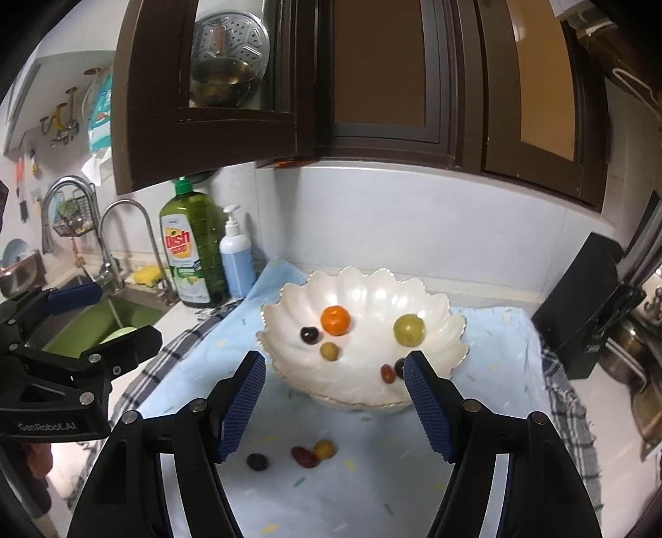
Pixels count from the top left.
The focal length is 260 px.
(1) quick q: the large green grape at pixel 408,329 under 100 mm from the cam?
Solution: no
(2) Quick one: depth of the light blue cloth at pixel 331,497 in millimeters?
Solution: 187 mm
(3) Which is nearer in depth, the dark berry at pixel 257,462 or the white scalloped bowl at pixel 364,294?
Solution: the dark berry
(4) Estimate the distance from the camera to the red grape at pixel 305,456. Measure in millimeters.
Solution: 219 mm
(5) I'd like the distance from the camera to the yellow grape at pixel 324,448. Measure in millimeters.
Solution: 226 mm
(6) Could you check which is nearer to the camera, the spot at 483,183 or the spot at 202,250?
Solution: the spot at 483,183
